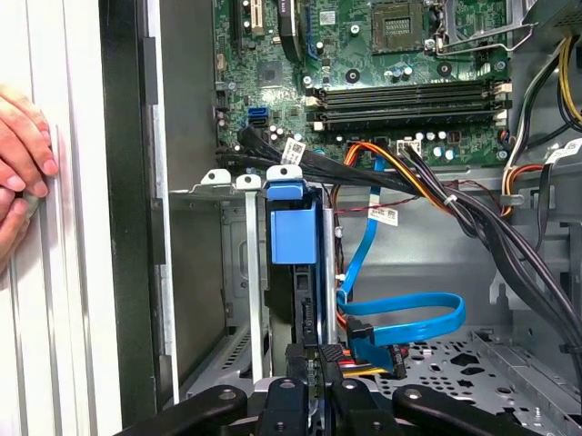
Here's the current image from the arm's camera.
Question: Is it more than 0.6 m from the camera to the spot at pixel column 463, row 44? Return JSON.
Answer: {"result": false}

Question: Which one is farther, camera-wise: the spot at pixel column 149, row 296 or the spot at pixel column 178, row 293? Return JSON.
Answer: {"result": "spot at pixel column 178, row 293"}

Question: How far back from the lens is the spot at pixel column 409, row 395, in m? A rough figure will do. Return JSON.
Answer: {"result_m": 0.11}

Question: Where along the depth axis is the spot at pixel column 193, row 167, counting from the camera, in m? A rough figure will do. Return JSON.
Answer: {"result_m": 0.25}

Question: The spot at pixel column 119, row 228 — depth, in m? A rough figure will do. Return JSON.
Answer: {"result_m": 0.17}

Question: How far away from the viewer does the spot at pixel column 37, row 198 sit, in m? A rough figure will do. Return JSON.
Answer: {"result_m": 0.36}

